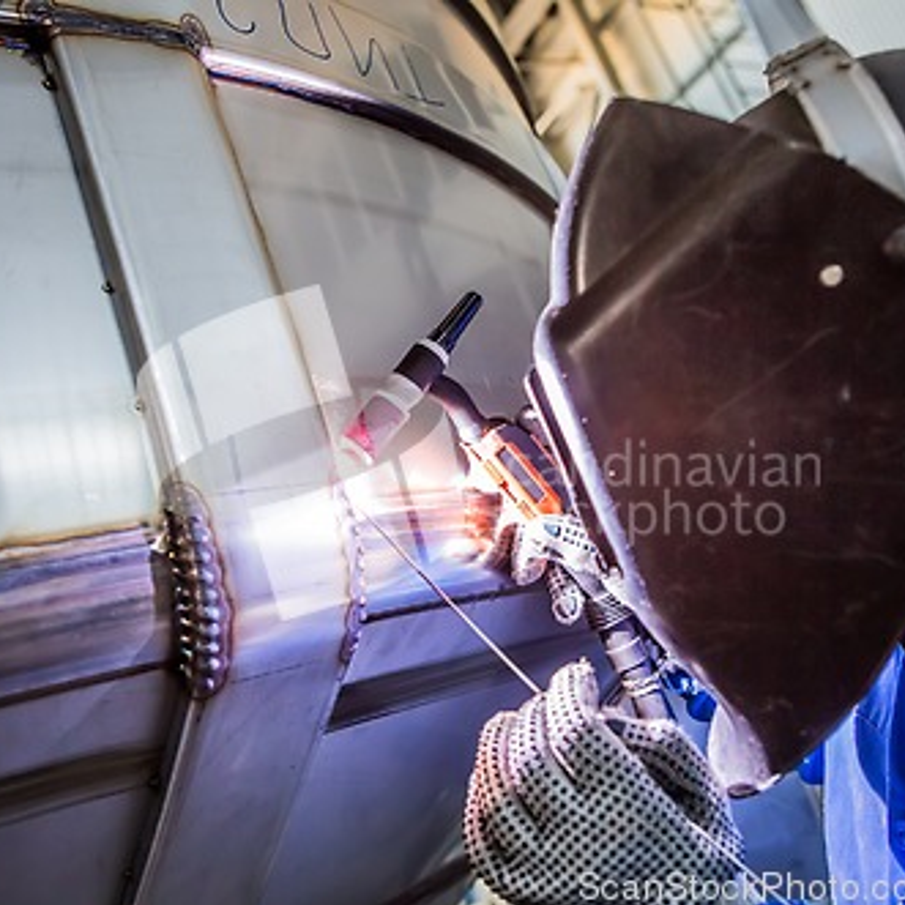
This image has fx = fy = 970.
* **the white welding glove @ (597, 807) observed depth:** 418 mm
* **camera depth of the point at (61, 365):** 427 mm
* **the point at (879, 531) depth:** 310 mm
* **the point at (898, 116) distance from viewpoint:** 317 mm
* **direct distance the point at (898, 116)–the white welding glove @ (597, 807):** 295 mm
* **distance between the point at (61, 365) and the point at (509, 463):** 255 mm
